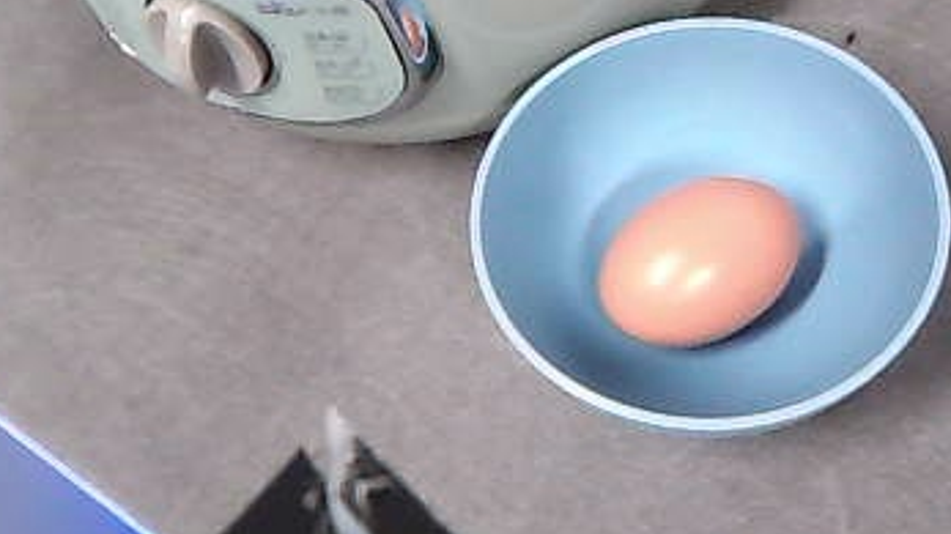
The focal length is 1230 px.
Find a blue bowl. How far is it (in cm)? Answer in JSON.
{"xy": [664, 105], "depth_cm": 36.8}
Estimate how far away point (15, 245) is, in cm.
44.5
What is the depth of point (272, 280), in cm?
41.3
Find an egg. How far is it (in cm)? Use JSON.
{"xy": [702, 261], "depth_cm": 33.9}
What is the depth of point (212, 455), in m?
0.391
